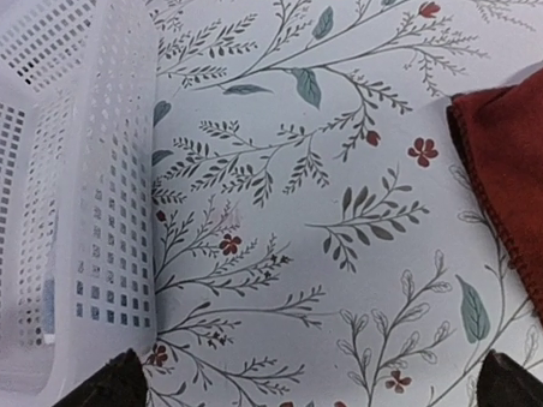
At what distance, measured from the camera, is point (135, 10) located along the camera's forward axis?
28.6cm

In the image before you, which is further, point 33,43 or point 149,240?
point 33,43

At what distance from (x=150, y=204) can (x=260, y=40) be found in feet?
0.48

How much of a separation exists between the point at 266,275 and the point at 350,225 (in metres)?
0.06

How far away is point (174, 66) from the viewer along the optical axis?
32.8cm

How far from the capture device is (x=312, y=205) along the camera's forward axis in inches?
9.24

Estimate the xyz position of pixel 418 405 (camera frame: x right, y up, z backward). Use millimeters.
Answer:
(70, -101, -178)

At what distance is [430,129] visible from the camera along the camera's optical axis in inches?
8.48

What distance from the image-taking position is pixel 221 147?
277mm

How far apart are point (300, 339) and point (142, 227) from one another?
121 mm

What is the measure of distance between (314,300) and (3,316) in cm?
29.9

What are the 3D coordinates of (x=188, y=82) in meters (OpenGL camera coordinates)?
(-0.068, 0.096, -0.313)

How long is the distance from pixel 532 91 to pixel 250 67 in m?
0.19

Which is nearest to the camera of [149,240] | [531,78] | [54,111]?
[531,78]

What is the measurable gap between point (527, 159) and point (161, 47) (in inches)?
12.17

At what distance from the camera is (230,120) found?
281mm

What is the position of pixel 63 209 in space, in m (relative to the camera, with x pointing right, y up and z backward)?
(-0.095, -0.004, -0.171)

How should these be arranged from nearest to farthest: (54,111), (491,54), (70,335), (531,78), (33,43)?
(70,335), (531,78), (491,54), (33,43), (54,111)

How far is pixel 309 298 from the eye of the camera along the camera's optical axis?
22.0cm

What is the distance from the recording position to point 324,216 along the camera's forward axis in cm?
23.0

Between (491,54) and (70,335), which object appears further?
(491,54)

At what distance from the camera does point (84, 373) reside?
15.8 centimetres

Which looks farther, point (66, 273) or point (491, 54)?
point (491, 54)
